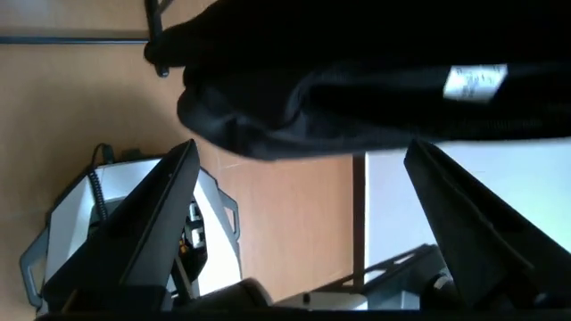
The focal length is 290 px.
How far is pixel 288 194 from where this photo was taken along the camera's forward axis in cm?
143.1

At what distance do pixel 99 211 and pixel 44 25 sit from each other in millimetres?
564

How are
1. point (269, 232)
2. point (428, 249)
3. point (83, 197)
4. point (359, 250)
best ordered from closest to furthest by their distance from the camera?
point (428, 249) → point (83, 197) → point (269, 232) → point (359, 250)

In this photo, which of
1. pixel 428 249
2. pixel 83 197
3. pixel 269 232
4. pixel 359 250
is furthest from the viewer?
pixel 359 250

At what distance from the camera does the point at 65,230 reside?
77.8 cm

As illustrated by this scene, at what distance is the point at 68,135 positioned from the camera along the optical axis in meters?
0.897

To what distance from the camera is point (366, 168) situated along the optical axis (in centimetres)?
160.4

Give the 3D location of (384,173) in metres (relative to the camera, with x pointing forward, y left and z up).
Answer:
(1.507, -0.529, -0.067)

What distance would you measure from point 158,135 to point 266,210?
0.591 meters

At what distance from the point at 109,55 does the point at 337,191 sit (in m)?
1.209

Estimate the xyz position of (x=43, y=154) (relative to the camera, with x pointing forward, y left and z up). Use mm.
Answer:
(871, 726, 17)

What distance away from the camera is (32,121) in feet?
2.781

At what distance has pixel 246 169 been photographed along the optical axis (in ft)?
4.214

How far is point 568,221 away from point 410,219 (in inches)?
22.46

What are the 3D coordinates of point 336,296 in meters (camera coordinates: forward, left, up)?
(0.395, -0.073, -0.186)

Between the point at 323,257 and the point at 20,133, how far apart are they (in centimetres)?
140.4

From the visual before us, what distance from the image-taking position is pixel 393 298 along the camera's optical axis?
427mm

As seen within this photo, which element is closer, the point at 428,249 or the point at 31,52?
the point at 428,249

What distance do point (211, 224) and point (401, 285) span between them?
68.5cm

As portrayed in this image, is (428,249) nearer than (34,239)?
Yes

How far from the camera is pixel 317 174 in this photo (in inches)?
59.51

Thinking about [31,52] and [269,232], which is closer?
[31,52]

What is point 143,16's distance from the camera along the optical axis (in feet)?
3.169
